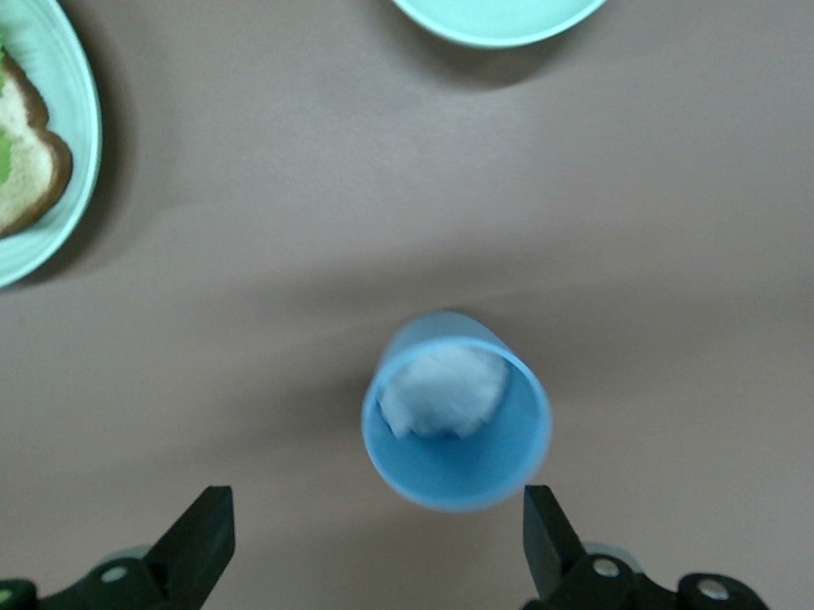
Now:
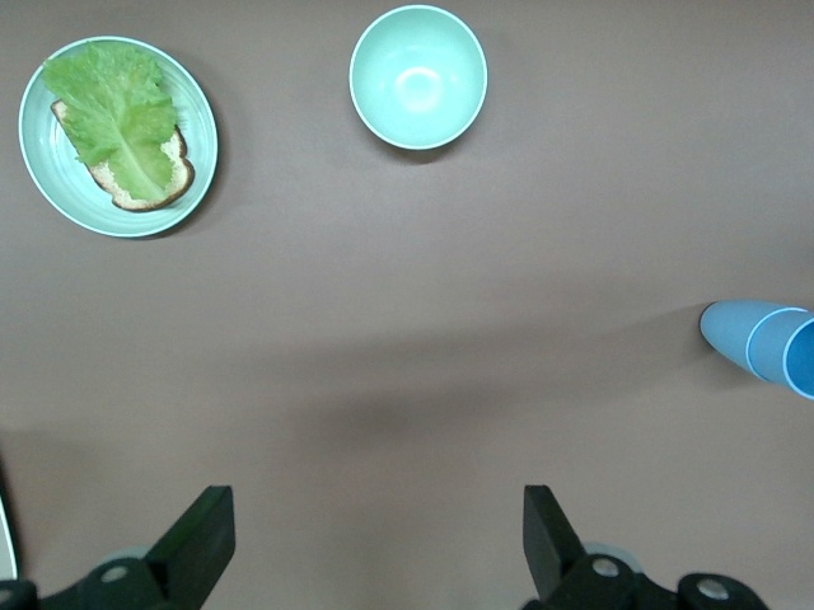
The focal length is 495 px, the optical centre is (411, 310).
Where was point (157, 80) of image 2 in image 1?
out of view
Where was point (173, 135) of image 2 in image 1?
[7, 83]
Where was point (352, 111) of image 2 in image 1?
out of view
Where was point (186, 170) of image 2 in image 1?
[48, 153]
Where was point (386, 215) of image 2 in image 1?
[445, 195]
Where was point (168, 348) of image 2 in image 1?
[88, 473]
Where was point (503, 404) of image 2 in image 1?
[675, 502]
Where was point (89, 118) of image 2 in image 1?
out of view
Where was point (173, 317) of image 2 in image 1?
[86, 420]
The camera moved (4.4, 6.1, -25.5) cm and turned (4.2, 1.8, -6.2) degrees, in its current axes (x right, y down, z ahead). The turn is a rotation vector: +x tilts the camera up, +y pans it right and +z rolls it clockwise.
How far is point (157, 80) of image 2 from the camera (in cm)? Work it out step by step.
Match in image 1: out of view, so can't triangulate
Depth by eye: about 49.0 cm
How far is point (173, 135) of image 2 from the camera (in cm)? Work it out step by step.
Match in image 1: (7, 83)
Lens distortion: small
With the camera's turn undone = (7, 83) rotated by (-4.2, -1.8, 6.2) degrees = (20, 78)
Disparity in x = 20 - 173 = -153 px
Pixels from centre = 20 - 411 = -391 px
Depth = (focal length * move right - pixels from centre * move ahead) / disparity = (495 * 4.4 - (-391) * (-25.5)) / (-153) = (2178 - 9970.5) / (-153) = -7792.5 / (-153) = 50.9 cm
